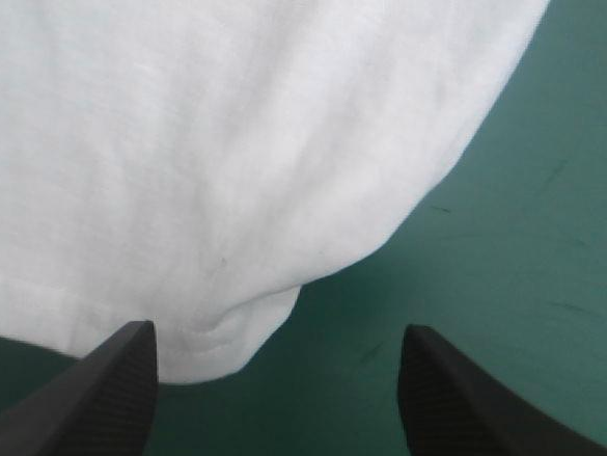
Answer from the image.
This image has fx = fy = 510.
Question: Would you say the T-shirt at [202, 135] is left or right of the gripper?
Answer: Left

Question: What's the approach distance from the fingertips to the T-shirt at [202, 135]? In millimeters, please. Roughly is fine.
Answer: About 53 millimeters

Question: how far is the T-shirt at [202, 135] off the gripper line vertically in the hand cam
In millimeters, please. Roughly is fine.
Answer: 43 millimeters up

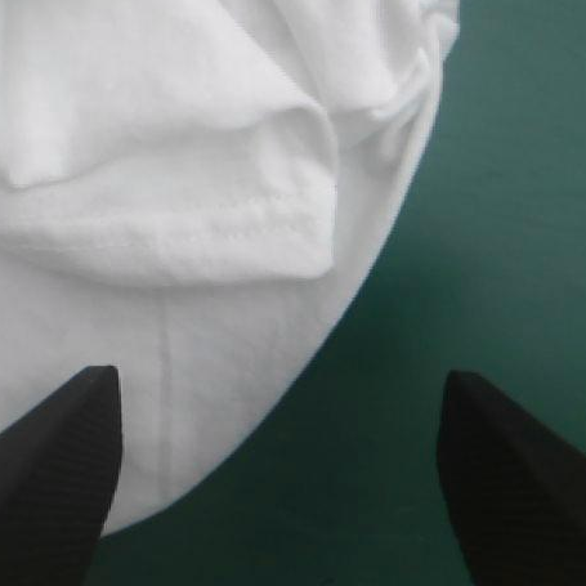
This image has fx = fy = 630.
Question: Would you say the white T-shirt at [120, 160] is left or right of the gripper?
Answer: Left

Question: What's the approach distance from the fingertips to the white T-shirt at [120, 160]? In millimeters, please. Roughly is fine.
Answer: About 21 millimeters

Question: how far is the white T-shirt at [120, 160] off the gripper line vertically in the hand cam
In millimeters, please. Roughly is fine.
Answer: 45 millimeters up

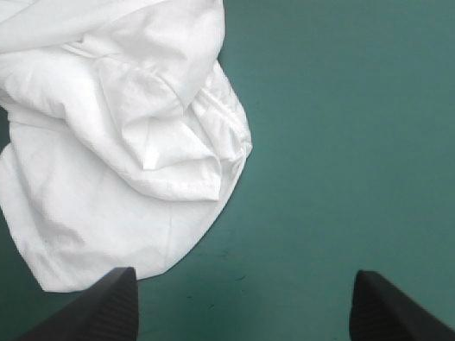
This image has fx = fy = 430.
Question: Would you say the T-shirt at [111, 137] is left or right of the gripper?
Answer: Left

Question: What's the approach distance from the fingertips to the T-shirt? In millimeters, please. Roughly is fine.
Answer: About 233 millimeters

